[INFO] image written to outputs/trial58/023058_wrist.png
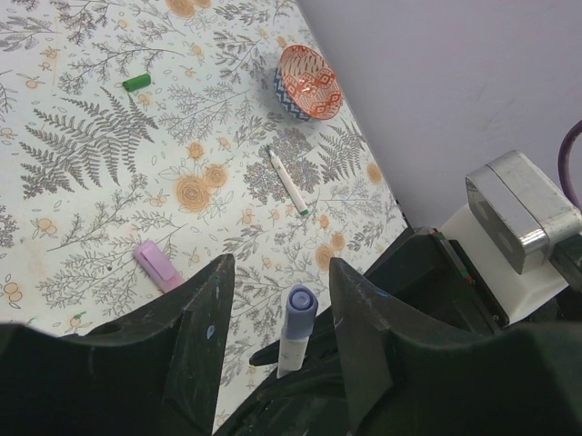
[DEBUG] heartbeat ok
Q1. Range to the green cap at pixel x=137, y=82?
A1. Approximately 40.2cm.

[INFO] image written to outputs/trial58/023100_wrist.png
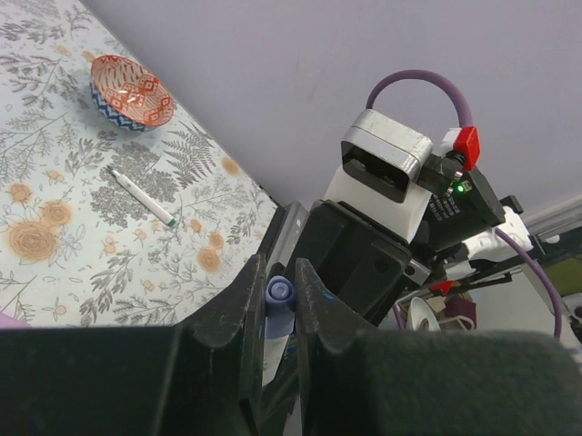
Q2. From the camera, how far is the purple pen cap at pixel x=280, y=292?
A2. Close to 13.2cm.

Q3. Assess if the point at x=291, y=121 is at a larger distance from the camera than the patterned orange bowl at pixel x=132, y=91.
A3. Yes.

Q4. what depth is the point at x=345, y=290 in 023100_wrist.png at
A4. Around 19.9cm.

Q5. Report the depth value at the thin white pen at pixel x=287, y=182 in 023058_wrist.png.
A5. About 51.1cm.

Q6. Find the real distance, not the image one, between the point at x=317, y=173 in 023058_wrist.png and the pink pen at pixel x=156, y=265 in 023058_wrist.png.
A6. I get 29.9cm.

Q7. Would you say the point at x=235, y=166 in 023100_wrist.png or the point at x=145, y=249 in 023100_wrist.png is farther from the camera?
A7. The point at x=235, y=166 in 023100_wrist.png, by depth.

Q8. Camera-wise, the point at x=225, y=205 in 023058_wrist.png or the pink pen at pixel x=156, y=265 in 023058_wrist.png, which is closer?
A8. The pink pen at pixel x=156, y=265 in 023058_wrist.png, I think.

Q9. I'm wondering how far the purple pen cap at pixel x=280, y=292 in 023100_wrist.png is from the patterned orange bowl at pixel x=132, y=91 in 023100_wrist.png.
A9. Close to 51.2cm.

